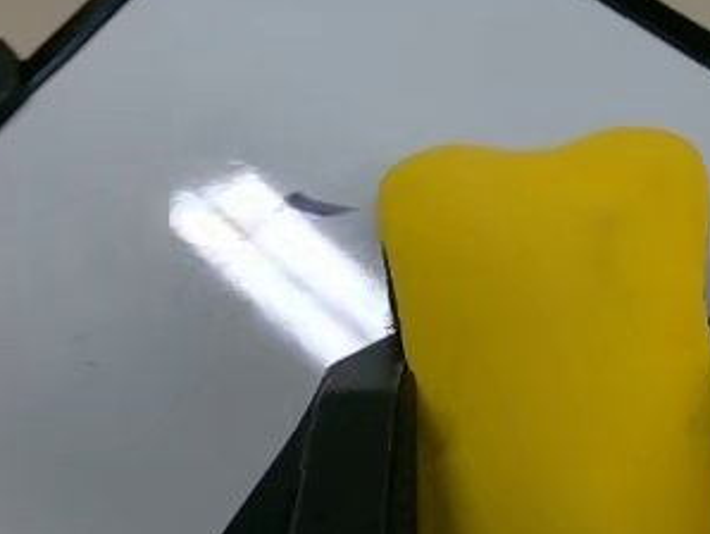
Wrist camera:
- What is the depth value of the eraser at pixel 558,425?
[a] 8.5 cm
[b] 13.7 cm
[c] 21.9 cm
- a
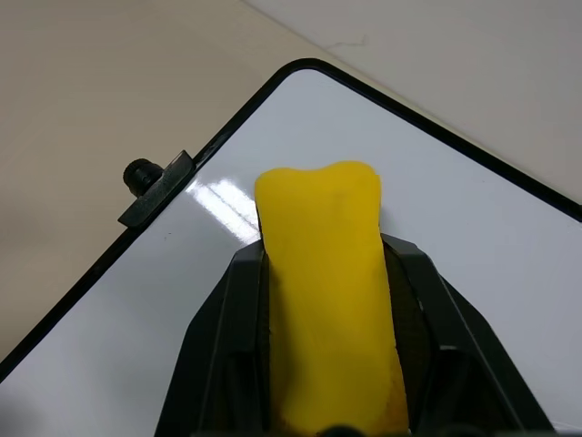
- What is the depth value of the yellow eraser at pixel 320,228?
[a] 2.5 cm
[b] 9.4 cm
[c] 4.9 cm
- b
